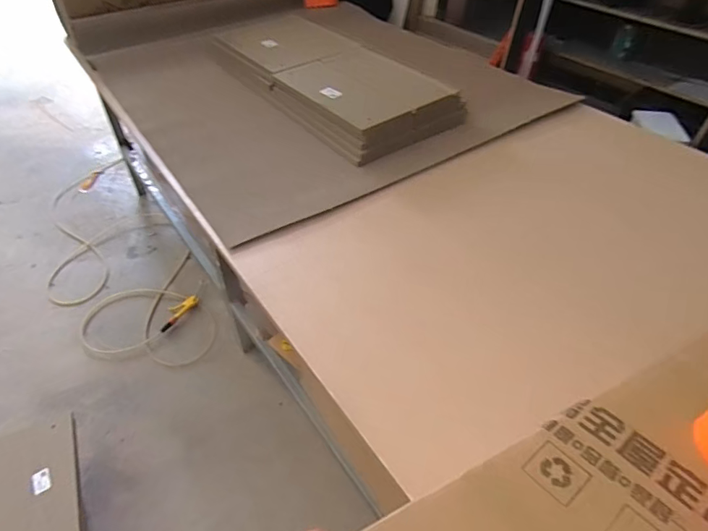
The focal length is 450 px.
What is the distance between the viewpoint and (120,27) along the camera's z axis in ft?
5.358

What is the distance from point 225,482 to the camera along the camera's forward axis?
1433 mm

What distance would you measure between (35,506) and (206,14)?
1.828 m

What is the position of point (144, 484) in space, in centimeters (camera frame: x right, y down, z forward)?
(-66.2, 68.9, 134.7)

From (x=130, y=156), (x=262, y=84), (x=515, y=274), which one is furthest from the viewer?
(x=130, y=156)

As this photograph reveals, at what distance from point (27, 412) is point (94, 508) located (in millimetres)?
433

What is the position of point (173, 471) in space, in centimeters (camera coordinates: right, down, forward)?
(-58.8, 67.0, 140.2)

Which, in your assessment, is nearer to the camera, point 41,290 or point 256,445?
point 256,445

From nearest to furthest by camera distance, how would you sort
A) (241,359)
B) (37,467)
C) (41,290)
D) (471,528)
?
(471,528), (37,467), (241,359), (41,290)

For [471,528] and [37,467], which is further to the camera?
[37,467]

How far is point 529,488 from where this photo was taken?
55.2 centimetres

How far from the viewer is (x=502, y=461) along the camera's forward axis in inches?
22.44

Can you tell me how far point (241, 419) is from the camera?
152.4 centimetres

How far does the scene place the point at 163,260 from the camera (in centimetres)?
195.7

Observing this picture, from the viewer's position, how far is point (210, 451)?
1.466 meters

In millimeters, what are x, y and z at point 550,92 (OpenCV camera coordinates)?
(571, -507, 1369)

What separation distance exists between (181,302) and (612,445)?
1570mm

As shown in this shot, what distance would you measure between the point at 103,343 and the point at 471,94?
154.5 cm

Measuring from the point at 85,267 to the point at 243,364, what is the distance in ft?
3.021

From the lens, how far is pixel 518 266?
3.219 ft

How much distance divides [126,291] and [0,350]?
0.495m

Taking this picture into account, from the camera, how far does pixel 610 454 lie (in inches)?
22.83

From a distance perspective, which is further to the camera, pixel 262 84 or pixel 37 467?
pixel 262 84
